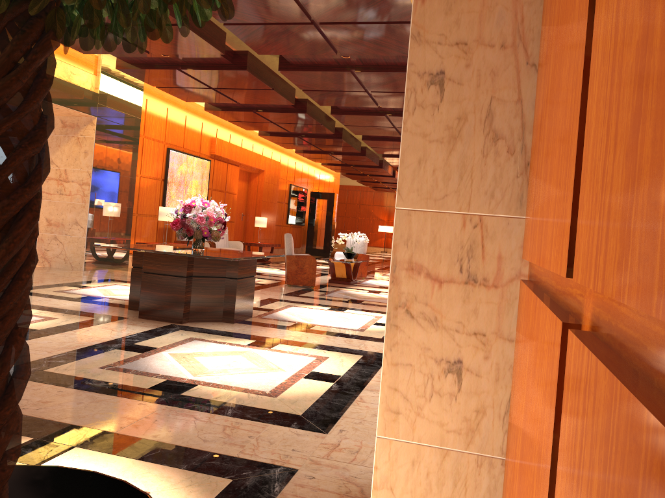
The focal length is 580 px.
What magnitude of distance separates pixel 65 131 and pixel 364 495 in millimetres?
9752

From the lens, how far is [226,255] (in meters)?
6.05

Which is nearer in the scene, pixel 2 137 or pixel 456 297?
pixel 2 137

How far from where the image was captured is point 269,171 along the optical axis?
18186 mm

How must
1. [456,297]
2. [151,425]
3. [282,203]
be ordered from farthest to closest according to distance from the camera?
1. [282,203]
2. [151,425]
3. [456,297]

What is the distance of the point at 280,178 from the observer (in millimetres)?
19634

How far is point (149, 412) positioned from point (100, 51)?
20.3 ft

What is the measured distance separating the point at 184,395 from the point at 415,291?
2575mm

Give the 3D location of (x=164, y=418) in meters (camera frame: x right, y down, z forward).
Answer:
(-0.93, 1.07, 3.18)

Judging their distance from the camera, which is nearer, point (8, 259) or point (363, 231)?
point (8, 259)

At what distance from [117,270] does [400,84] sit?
6.25 metres

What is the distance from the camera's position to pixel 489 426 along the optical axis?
1428mm

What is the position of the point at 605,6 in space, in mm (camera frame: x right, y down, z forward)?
(256, -206, 540)

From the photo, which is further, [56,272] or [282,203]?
[282,203]

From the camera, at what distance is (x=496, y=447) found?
1.42 m

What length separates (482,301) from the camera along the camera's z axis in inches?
56.7

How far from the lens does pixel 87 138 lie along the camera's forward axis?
10.2m

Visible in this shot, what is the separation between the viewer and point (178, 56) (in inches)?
322

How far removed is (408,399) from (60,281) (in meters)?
8.28

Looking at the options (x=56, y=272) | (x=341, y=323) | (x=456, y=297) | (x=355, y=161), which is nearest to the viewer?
(x=456, y=297)

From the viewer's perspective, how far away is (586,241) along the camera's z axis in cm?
54

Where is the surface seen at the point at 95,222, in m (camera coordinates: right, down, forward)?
(-4.27, -0.06, 10.39)

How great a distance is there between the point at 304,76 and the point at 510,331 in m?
7.33
